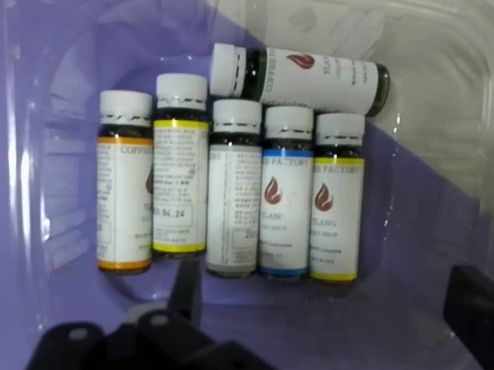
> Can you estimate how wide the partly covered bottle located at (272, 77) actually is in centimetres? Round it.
About 2 centimeters.
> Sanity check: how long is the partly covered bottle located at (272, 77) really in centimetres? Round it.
About 8 centimeters.
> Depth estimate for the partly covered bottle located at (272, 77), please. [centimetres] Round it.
About 20 centimeters.
